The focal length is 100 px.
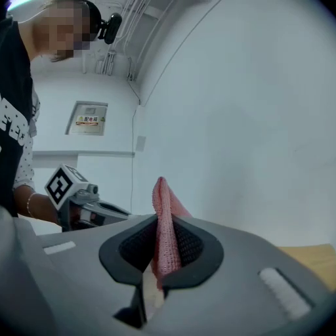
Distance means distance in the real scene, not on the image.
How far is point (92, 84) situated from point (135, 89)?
0.740 metres

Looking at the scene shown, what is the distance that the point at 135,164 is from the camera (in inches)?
46.35

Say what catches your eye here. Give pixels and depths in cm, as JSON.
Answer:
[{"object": "cloth", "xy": [163, 230], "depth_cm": 8.4}]

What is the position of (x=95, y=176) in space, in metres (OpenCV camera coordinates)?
(-0.790, 0.093, 0.930)

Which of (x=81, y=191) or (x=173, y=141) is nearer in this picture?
(x=81, y=191)

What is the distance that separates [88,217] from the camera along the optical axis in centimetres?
14.8

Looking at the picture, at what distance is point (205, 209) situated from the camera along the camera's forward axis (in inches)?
17.74

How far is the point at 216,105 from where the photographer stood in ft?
1.276

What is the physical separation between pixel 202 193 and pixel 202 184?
0.042 m

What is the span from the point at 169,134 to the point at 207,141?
35.6cm

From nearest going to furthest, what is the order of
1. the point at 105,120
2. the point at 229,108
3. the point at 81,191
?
the point at 81,191 → the point at 229,108 → the point at 105,120

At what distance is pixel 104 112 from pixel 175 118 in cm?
109.3

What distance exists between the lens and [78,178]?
6.66 inches

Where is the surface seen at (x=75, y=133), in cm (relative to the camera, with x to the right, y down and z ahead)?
(-106.8, -39.9, 85.4)

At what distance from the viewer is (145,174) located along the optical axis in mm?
1073

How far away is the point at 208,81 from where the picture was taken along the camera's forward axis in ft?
1.324

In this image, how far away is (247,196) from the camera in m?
0.296

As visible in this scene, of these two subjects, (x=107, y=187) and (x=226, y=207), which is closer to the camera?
(x=226, y=207)
